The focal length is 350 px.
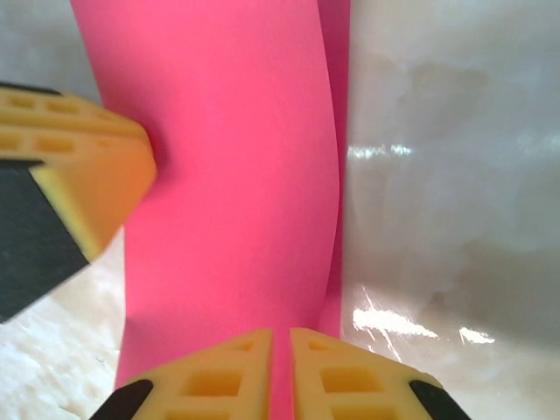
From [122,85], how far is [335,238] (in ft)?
0.333

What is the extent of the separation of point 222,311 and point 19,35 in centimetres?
15.2

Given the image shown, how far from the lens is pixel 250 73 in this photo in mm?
112

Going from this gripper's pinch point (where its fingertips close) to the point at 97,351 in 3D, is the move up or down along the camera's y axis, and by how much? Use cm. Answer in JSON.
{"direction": "down", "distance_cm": 3.7}

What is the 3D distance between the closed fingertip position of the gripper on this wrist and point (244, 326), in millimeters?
44

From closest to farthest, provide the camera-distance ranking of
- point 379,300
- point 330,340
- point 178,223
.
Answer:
1. point 330,340
2. point 379,300
3. point 178,223

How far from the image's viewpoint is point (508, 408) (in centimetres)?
10.0

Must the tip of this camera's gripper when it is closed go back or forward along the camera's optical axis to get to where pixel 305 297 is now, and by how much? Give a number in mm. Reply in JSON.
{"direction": "forward", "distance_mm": 27}

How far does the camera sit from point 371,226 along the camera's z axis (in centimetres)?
10.6

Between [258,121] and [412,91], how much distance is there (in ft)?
0.157

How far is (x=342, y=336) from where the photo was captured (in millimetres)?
118

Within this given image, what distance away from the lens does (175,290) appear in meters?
0.146

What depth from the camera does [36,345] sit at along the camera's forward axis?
204mm

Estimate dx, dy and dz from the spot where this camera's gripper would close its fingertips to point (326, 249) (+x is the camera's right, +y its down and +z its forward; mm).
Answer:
(15, -23, 20)

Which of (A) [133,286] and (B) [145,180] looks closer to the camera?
(B) [145,180]

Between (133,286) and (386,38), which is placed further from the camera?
(133,286)

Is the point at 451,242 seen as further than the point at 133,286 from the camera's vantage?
No

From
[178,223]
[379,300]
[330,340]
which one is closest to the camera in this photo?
[330,340]

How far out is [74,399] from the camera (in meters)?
0.198

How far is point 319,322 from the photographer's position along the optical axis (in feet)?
0.393

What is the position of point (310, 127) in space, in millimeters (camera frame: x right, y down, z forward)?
(9, -27, 107)

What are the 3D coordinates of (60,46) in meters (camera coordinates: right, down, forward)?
(-0.093, -0.071, 0.144)

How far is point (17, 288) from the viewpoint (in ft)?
0.283

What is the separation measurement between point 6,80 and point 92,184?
0.119 meters

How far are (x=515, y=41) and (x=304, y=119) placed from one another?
57 millimetres

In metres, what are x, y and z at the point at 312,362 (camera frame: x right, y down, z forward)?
(0.007, 0.030, 0.070)

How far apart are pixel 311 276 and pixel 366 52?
7.1 centimetres
